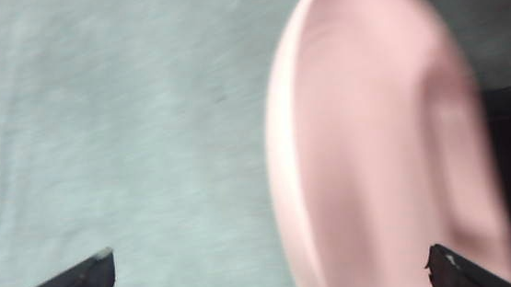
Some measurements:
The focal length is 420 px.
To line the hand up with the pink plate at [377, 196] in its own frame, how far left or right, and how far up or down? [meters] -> 0.054 m right; 0.025 m down.
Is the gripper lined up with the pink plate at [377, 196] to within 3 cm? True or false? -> false
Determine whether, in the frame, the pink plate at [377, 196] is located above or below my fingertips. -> Above.
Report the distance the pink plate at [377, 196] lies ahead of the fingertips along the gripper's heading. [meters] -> 0.095 m forward.
